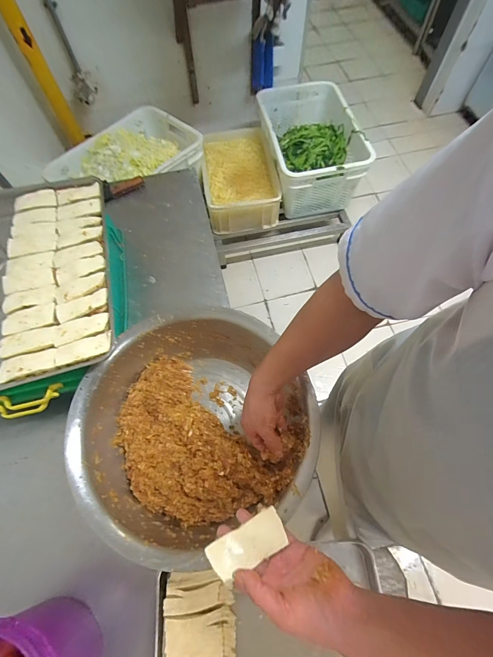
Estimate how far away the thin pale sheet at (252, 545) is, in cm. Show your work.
Endpoints: (212, 569), (282, 522)
Physical size ≈ 11.5 cm
Size in the image = sqrt((282 - 212)^2 + (569 - 522)^2) = 84 px
Focal length ≈ 310 px
Depth = focal length * physical size / size in the image = 310 * 11.5 / 84 = 42.4 cm
